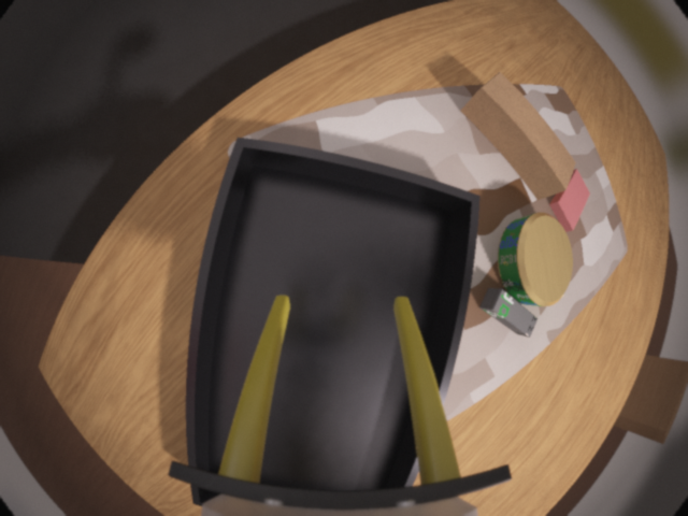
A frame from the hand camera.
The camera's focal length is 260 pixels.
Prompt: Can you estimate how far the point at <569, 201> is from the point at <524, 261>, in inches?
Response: about 5.3 inches

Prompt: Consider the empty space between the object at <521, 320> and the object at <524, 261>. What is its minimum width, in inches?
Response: about 0.2 inches

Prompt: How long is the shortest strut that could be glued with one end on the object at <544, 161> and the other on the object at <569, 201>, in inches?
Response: about 0.7 inches

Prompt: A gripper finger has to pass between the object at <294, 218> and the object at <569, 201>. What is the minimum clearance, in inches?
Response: about 5.4 inches

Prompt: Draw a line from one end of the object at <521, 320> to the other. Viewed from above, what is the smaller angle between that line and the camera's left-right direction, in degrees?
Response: about 31°

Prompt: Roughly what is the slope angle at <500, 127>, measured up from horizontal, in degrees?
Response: about 90°

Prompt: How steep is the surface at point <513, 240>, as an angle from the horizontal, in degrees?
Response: about 90°

